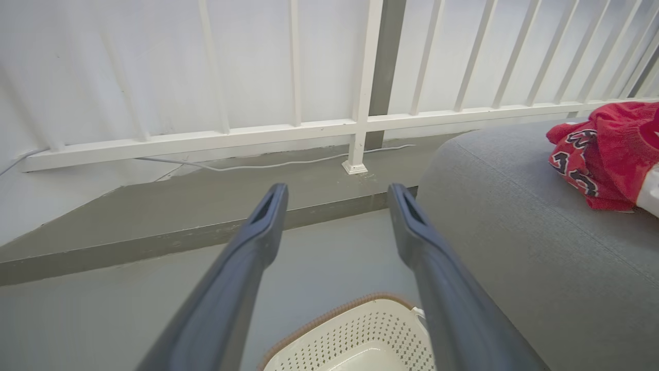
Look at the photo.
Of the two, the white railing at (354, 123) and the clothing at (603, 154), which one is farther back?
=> the white railing
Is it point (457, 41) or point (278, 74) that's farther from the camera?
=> It would be point (457, 41).
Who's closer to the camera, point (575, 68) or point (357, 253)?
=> That would be point (357, 253).
